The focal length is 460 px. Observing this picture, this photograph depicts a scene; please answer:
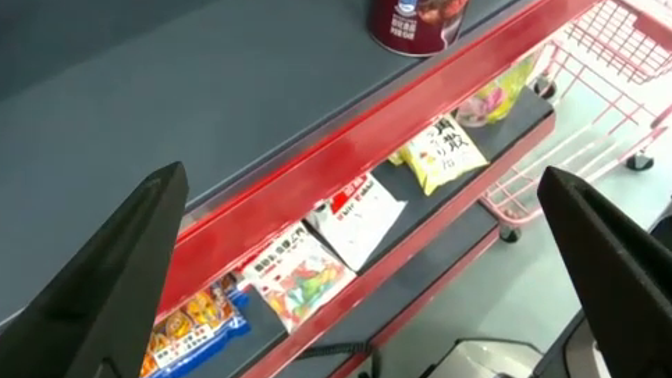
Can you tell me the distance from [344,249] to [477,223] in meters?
0.623

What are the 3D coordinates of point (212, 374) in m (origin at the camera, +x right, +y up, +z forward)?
(-0.158, -0.237, 0.570)

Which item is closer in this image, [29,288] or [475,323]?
[29,288]

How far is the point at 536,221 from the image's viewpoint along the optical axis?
4.288ft

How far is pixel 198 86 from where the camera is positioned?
28.8 cm

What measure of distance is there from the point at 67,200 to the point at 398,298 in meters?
0.901

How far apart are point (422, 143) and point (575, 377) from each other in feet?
1.499

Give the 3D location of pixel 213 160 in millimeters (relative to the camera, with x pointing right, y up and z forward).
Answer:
(-69, 16, 257)

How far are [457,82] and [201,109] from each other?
173 mm

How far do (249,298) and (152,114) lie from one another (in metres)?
0.395

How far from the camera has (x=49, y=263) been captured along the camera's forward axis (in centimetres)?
22.2

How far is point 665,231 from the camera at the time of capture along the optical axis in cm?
42.3

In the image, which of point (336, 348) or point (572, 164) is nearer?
point (336, 348)

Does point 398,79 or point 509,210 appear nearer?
point 398,79

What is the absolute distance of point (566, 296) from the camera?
48.03 inches

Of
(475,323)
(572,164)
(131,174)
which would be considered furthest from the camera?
(572,164)

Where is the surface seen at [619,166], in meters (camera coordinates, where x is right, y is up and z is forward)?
(0.931, 0.074, 1.499)

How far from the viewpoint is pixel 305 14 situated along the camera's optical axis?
12.85 inches

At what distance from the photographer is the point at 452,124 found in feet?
2.573

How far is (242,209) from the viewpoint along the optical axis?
0.829 ft

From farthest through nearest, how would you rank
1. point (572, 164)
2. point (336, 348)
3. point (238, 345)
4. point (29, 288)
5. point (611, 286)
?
point (572, 164), point (336, 348), point (238, 345), point (29, 288), point (611, 286)

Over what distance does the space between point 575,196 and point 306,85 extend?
0.676 ft

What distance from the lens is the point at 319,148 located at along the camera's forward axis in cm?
27.0
